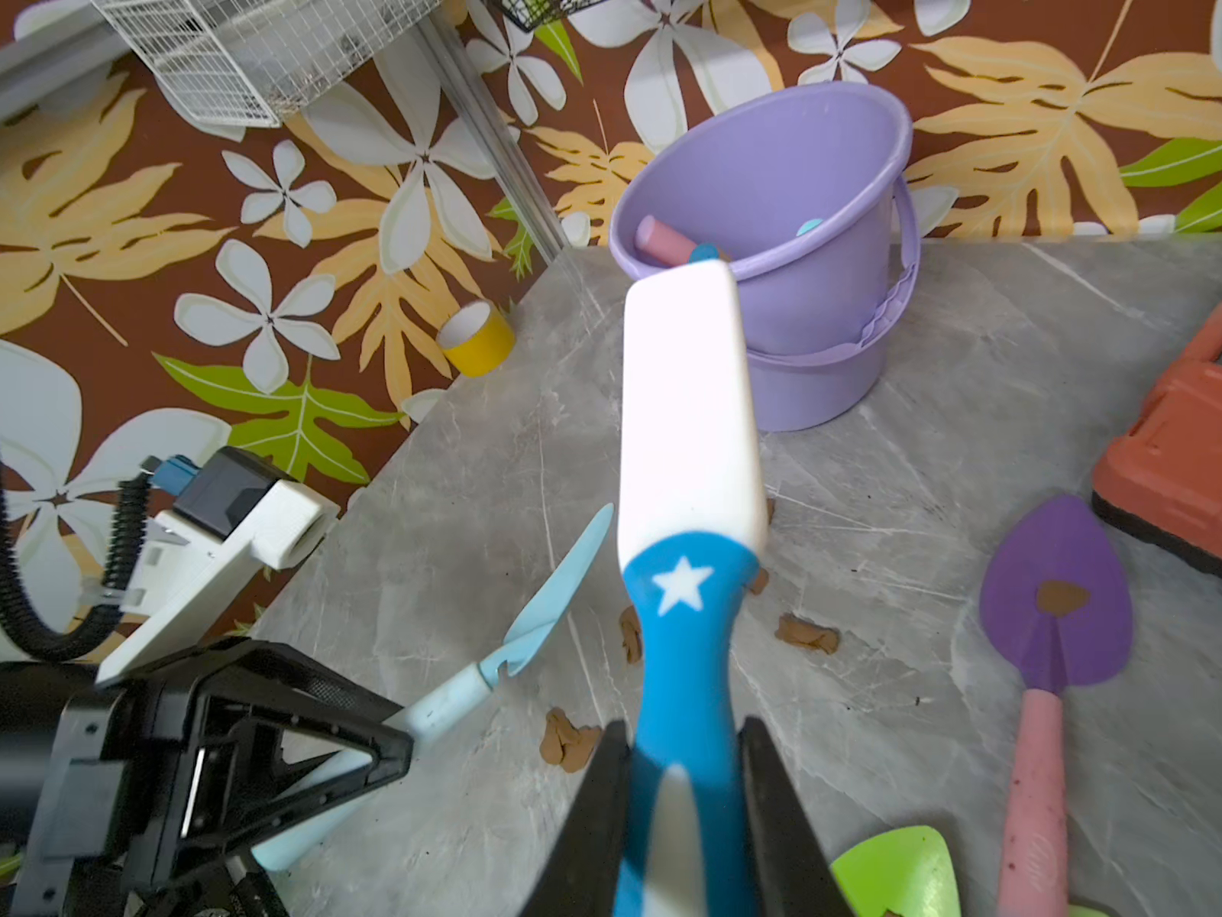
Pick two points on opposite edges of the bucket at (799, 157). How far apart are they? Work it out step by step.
True size ~ 21.9 cm
Edge pixels: (705, 121), (887, 330)
Size in the image = sqrt((887 - 705)**2 + (330 - 121)**2) = 277 px
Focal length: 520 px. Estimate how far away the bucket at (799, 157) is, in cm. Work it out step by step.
Distance from the camera = focal length * true size / size in the image = 520 * 21.9 / 277 = 41.1 cm
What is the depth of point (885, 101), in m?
0.336
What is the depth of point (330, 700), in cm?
23.9
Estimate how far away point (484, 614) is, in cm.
45.5
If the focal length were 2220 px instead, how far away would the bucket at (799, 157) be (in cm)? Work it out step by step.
Distance from the camera = focal length * true size / size in the image = 2220 * 21.9 / 277 = 175.5 cm
